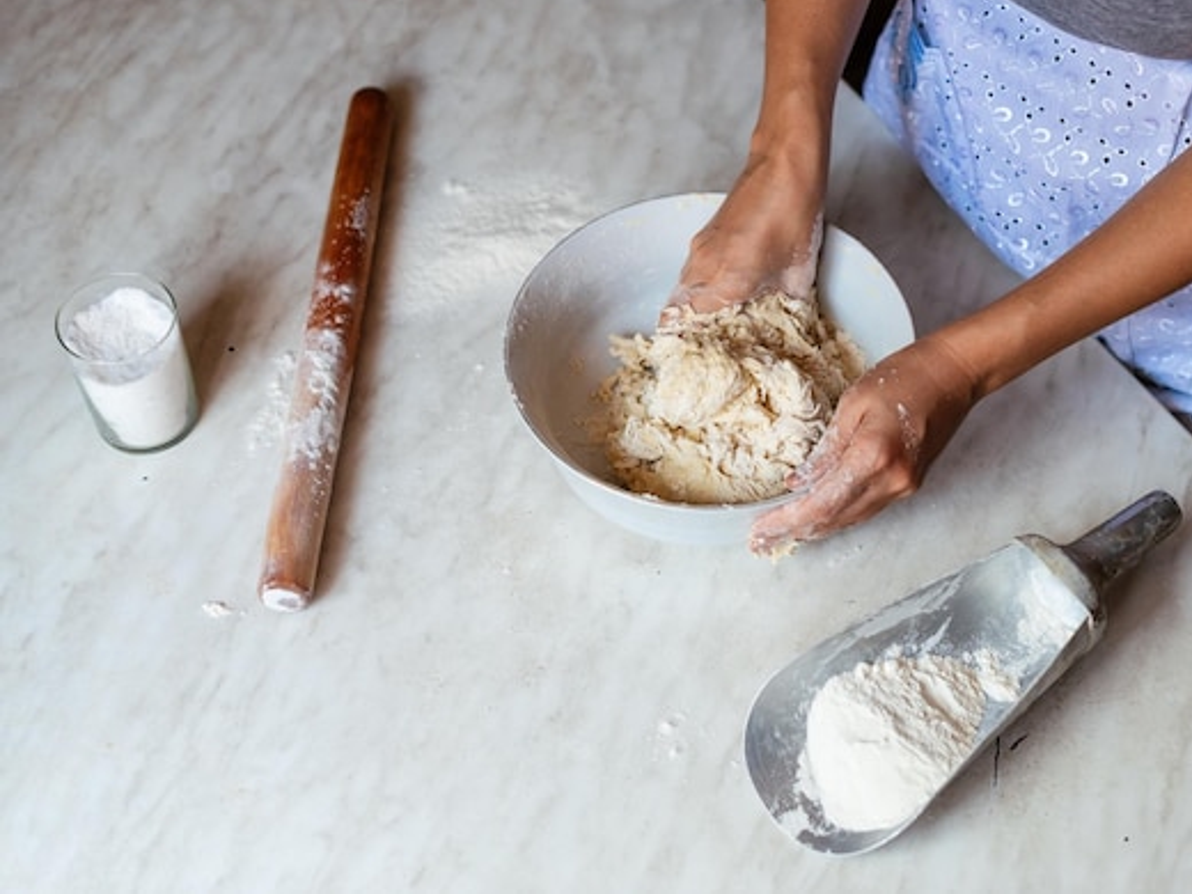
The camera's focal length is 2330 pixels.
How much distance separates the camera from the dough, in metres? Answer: 1.31 m.
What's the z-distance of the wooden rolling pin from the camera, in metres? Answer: 1.41 m.
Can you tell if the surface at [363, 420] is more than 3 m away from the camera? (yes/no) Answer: No.
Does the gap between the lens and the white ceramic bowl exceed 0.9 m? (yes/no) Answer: Yes.
